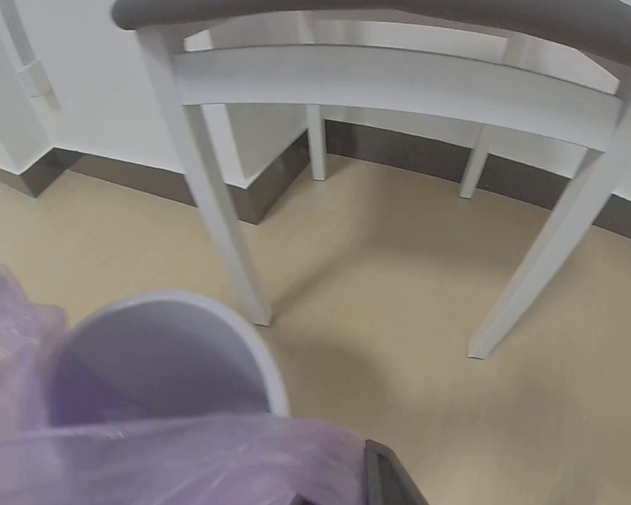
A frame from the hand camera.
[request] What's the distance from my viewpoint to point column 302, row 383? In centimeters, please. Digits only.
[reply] 43
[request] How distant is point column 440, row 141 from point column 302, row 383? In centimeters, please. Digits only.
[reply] 55
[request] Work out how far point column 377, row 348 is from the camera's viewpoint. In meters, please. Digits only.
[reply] 0.45
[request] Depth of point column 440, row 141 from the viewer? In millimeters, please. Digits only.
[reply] 638
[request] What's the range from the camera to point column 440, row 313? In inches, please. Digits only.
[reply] 19
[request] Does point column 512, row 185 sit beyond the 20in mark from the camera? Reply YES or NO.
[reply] YES
